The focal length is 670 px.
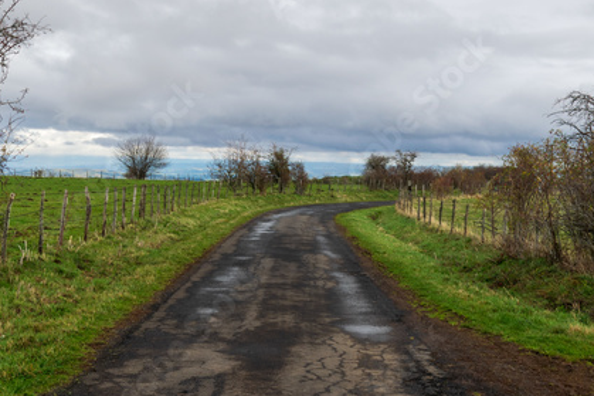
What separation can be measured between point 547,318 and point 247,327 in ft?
19.7

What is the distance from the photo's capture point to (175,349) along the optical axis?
1019 cm

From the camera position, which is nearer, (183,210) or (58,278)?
(58,278)

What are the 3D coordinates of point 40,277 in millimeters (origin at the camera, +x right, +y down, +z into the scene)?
(-5851, 1794, 14834)

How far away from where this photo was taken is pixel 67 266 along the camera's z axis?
53.7 ft

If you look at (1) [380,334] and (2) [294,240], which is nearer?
(1) [380,334]

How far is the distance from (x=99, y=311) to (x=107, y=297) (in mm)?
1242

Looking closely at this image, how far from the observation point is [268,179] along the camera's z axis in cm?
6820

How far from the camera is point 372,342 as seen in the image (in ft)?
37.0

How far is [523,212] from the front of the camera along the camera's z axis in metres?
20.3

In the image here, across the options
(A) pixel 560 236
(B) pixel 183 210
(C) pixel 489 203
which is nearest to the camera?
(A) pixel 560 236

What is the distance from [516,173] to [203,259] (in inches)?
389

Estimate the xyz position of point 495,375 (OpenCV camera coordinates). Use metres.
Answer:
(2.73, 2.45, 9.67)

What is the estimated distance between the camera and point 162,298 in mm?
14234

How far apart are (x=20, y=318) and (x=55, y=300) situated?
4.57ft

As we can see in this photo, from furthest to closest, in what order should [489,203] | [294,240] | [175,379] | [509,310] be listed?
[294,240], [489,203], [509,310], [175,379]

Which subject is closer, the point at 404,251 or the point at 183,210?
the point at 404,251

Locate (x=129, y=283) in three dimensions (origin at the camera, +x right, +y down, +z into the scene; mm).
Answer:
(-3933, 1967, 15375)

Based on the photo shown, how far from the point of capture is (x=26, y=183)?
2587 inches

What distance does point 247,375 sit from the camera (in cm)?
903

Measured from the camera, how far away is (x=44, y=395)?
7.97 meters

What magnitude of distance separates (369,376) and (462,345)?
2.76 m

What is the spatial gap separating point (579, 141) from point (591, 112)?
819 mm
